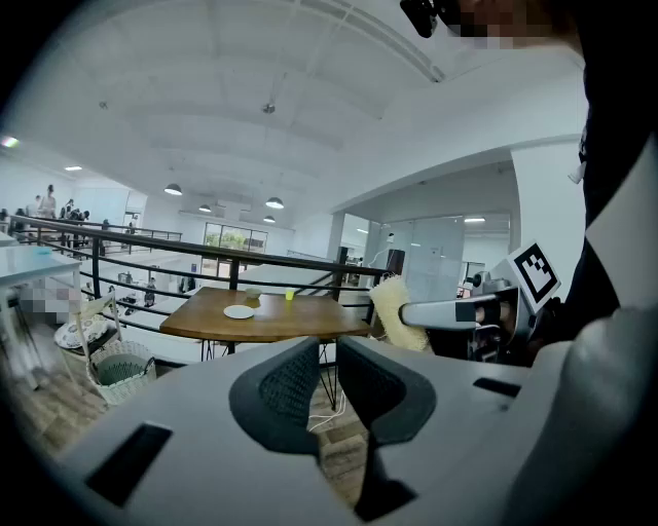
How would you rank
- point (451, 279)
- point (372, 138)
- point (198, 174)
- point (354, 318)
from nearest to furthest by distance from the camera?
1. point (354, 318)
2. point (372, 138)
3. point (451, 279)
4. point (198, 174)

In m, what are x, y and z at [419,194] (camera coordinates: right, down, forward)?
(1.919, -1.446, 2.871)

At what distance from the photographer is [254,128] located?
2.46m

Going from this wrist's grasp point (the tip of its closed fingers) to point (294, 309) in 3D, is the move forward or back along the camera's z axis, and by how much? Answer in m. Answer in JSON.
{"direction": "forward", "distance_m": 0.837}

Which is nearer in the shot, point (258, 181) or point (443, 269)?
point (443, 269)

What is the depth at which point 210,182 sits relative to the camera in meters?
3.89

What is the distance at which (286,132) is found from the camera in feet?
8.71

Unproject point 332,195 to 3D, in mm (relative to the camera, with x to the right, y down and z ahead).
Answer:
(76, -1647, 3630)

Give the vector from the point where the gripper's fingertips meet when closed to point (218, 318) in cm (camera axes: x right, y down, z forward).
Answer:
(-52.8, 21.2, 50.4)

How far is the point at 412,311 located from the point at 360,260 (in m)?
4.48

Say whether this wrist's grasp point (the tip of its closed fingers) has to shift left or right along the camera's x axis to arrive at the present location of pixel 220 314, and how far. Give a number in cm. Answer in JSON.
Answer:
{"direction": "left", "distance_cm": 54.5}

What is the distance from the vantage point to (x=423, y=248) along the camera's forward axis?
3.44 meters

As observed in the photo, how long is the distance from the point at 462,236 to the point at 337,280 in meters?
2.80

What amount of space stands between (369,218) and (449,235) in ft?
7.35

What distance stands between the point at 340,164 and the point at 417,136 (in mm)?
2043

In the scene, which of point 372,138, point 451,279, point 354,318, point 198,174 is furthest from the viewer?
point 198,174

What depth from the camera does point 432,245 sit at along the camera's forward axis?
324.2 centimetres

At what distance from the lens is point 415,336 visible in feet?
0.50

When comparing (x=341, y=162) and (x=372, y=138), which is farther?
(x=341, y=162)

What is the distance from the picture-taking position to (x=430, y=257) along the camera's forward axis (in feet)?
10.73

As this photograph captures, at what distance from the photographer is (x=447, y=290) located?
2.86 m

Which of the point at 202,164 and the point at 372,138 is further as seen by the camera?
the point at 202,164

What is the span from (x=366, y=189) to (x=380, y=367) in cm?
289.3

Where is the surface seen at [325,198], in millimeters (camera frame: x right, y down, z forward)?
(-108, -1692, 3927)

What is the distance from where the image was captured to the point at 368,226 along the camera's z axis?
4.47m

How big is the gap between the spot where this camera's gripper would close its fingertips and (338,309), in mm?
1034

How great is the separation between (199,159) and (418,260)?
6327 millimetres
